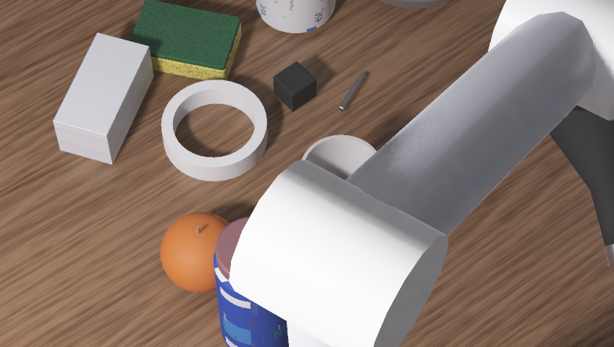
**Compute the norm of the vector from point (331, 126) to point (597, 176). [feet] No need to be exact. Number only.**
1

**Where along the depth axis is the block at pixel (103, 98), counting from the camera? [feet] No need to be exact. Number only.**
5

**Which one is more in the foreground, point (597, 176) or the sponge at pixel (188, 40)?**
point (597, 176)

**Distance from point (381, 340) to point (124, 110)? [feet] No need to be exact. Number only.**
2

